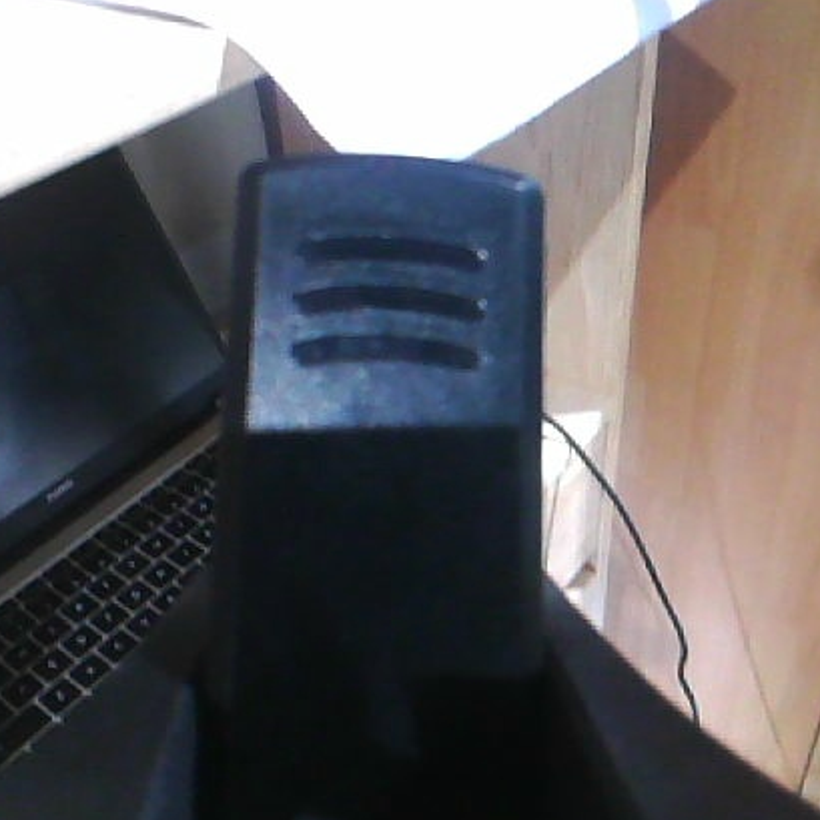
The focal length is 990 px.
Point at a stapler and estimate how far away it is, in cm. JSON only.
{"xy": [383, 347], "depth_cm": 9.6}
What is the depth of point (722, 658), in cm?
100.5
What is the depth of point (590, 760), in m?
0.076
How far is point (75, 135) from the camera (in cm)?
28.8
